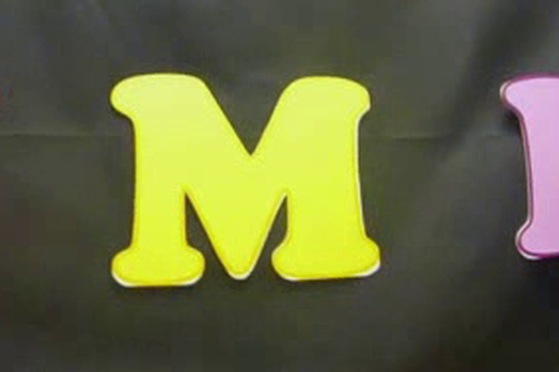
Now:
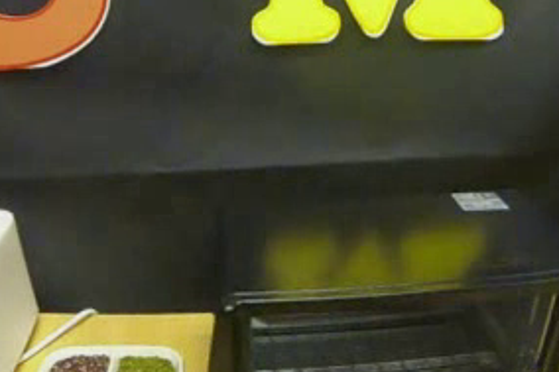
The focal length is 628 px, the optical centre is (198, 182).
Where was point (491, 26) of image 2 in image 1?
[365, 262]
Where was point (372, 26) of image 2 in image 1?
[238, 267]
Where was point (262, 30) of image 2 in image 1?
[123, 271]
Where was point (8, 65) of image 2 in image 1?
out of view
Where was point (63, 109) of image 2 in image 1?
out of view
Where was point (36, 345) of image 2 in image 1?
out of view
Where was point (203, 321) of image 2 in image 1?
out of view
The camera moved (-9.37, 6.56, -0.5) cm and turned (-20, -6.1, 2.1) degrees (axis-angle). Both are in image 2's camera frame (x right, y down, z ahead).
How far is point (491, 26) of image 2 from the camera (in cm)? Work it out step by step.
Same point in image 1: (365, 262)
Lens distortion: too large to triangulate
Estimated depth ≈ 77.0 cm
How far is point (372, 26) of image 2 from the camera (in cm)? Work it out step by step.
Same point in image 1: (238, 267)
Lens distortion: too large to triangulate
Estimated depth ≈ 77.5 cm
